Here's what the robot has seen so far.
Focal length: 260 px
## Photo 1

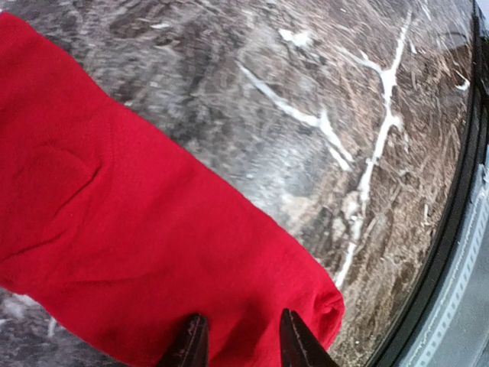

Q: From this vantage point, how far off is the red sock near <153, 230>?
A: I'd say 82 mm.
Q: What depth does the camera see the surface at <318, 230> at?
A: 115 mm or so.
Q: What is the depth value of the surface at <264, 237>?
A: 98 mm from the camera.
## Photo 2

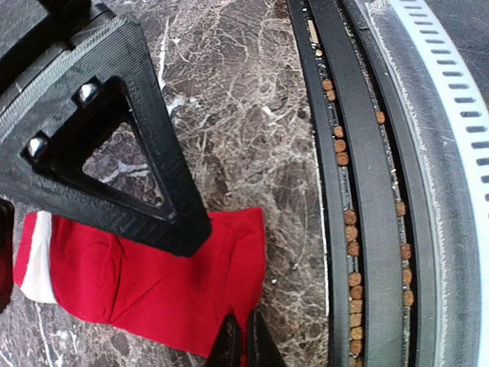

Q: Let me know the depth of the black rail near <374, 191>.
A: I'd say 128 mm.
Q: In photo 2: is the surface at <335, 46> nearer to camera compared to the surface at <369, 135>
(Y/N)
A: N
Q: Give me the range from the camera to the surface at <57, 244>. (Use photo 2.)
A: 169 mm.
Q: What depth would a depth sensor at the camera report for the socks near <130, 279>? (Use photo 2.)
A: Roughly 146 mm from the viewpoint.
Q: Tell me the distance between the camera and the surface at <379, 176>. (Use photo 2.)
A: It's about 130 mm away.
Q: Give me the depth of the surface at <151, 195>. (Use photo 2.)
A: It's roughly 166 mm from the lens.
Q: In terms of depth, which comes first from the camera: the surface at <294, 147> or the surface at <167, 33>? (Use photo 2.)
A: The surface at <294, 147> sits closer.
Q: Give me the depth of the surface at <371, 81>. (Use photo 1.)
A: Maybe 129 mm.
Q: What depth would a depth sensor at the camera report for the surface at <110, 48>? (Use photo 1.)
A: 81 mm or so.
